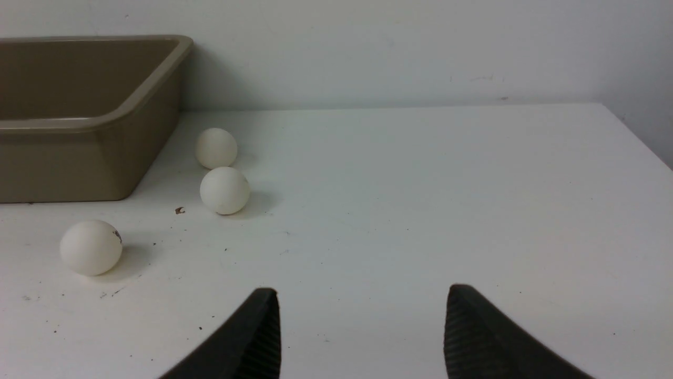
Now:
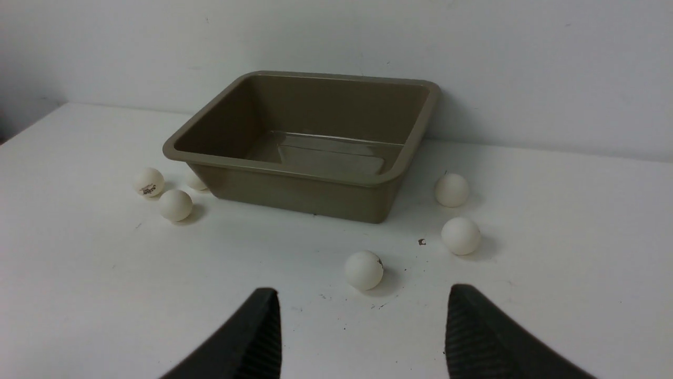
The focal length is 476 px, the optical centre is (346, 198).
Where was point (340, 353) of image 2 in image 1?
[45, 365]
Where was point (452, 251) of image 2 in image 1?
[216, 211]
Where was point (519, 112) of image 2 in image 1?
[287, 67]
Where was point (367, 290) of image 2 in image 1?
[97, 276]
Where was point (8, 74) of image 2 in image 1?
out of view
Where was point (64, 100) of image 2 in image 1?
out of view
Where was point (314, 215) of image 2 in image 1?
[30, 203]
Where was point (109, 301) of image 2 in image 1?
out of view
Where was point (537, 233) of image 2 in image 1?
[316, 181]
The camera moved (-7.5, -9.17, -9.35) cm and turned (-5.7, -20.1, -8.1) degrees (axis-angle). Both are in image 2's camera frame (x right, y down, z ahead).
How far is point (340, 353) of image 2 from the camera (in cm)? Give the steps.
Match in image 1: (45, 365)
Lens distortion: small
Corrected for the turn = (45, 365) rotated by (5.7, 20.1, 8.1) degrees = (233, 268)
Disparity in x = 233 - 340 = -107 px
Pixels from centre = 233 - 346 = -113 px
Depth = (focal length · move right - pixels from centre · move ahead) / disparity = (476 · (-7.5) - (-113) · (-9.35)) / (-107) = (-3570 - 1056.55) / (-107) = -4626.55 / (-107) = 43.2 cm
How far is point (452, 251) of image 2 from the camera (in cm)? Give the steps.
Match in image 1: (216, 211)
Lens distortion: small
Corrected for the turn = (216, 211) rotated by (5.7, 20.1, 8.1) degrees = (388, 157)
Disparity in y = 157 - 251 = -94 px
Pixels from centre = 157 - 198 = -41 px
Depth = (focal length · move down - pixels from centre · move ahead) / disparity = (476 · (-9.17) - (-41) · (-9.35)) / (-94) = (-4364.92 - 383.35) / (-94) = -4748.27 / (-94) = 50.5 cm
